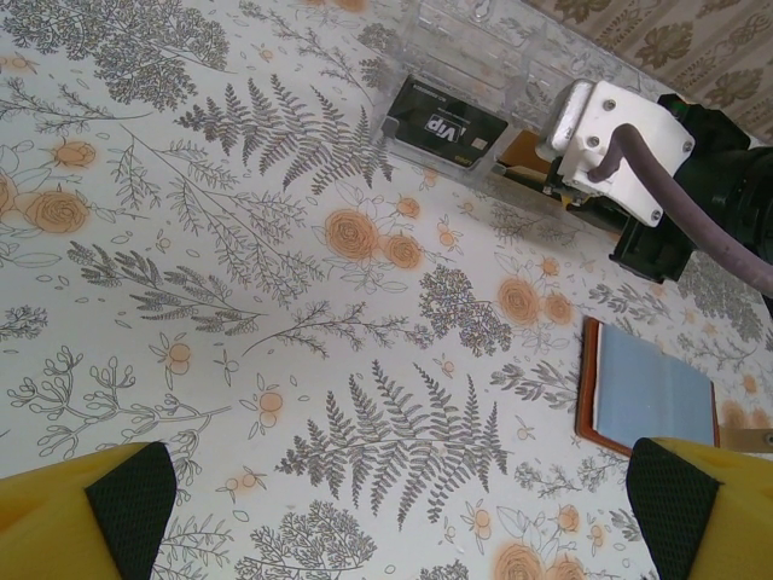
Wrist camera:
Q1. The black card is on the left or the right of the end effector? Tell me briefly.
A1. In this image, the black card sits on the gripper's right.

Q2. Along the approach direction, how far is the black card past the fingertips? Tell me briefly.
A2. Along the tool axis, the black card sits beyond the tool tip by 308 mm.

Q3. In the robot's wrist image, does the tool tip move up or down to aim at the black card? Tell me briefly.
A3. Going by the hand-eye camera, the hand must shift toward the black card up.

